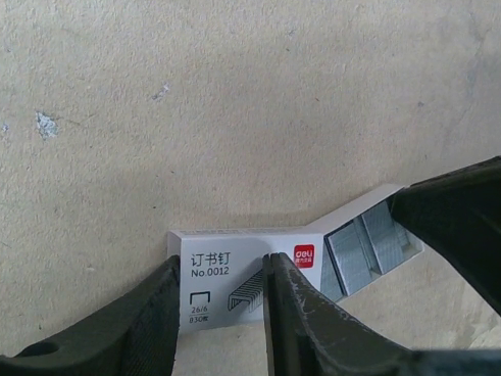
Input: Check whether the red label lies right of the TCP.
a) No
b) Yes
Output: b
